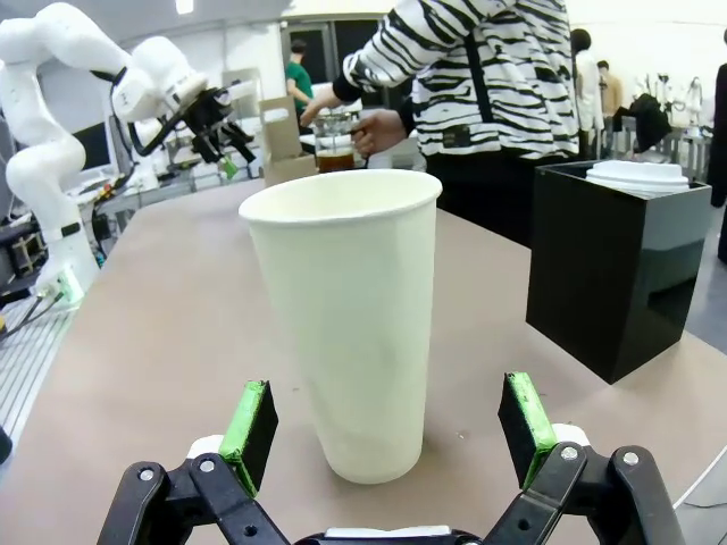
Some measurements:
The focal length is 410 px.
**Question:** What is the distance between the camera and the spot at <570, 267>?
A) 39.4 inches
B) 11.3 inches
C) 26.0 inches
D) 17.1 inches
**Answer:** B

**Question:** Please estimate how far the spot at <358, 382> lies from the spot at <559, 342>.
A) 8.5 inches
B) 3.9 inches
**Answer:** A

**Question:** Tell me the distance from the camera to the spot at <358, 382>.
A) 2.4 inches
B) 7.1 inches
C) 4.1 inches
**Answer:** B

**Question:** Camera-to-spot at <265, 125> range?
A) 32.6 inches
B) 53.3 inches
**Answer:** A

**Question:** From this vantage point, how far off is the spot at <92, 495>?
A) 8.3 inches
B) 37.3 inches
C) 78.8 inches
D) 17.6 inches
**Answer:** A

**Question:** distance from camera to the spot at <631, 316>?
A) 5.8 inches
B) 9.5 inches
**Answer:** B

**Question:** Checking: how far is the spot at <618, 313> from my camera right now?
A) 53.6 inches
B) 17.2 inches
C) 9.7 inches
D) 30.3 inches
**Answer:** C

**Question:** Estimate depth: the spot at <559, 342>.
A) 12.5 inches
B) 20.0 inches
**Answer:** A

